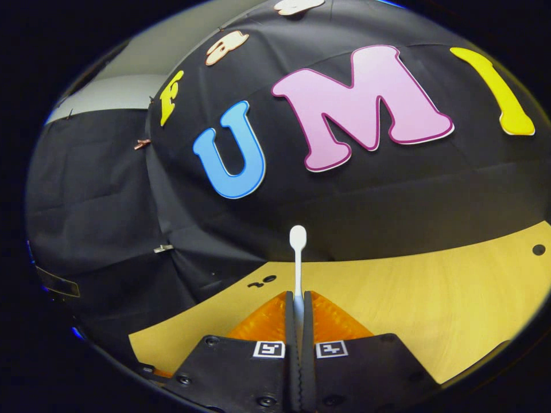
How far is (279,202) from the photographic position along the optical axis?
1.746 ft

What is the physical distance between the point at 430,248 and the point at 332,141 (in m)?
0.375

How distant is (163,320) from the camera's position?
2.273 ft

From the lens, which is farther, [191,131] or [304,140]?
[191,131]

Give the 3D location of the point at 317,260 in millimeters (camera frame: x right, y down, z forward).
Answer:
(133, 195, 561)

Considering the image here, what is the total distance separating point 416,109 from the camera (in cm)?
22.9

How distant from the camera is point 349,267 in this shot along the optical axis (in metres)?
0.468

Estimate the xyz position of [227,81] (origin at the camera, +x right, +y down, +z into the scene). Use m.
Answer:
(-0.178, -0.479, 0.474)

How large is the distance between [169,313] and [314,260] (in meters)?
0.885

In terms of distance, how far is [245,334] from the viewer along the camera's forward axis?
3.00 inches

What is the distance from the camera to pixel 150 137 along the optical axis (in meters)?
0.844

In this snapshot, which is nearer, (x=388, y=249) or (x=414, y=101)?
(x=414, y=101)

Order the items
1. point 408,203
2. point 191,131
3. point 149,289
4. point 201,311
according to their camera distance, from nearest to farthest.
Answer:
point 408,203
point 201,311
point 191,131
point 149,289

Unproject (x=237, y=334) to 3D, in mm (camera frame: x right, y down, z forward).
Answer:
(-23, 78, 76)

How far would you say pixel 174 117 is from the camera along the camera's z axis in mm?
660

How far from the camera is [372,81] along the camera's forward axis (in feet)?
0.841

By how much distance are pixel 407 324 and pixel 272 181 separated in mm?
498

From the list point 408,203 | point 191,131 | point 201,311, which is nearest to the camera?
point 408,203

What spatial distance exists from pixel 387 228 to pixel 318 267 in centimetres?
26.6

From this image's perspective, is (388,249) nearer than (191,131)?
Yes

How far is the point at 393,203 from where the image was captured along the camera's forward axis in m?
0.342

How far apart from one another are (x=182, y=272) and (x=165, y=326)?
1.761 feet

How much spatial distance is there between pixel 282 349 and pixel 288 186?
1.488 ft
